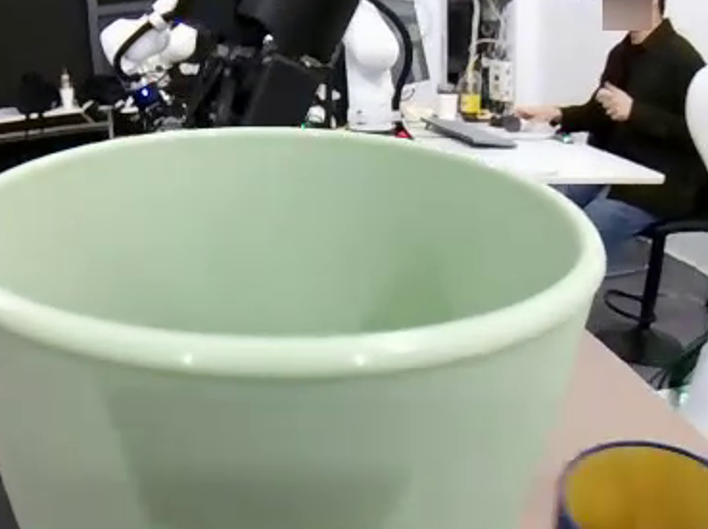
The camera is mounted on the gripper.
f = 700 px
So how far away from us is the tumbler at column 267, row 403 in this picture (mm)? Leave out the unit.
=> 55
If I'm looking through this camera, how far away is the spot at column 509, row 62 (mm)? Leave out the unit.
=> 4542
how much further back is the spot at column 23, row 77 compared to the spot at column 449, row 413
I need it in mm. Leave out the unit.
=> 3763
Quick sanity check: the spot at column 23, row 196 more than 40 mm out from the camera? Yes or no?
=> yes
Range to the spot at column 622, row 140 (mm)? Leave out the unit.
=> 2276
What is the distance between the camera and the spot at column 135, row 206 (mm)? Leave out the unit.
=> 119
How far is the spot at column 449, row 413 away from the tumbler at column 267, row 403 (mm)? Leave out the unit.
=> 17
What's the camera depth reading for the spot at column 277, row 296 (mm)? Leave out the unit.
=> 136
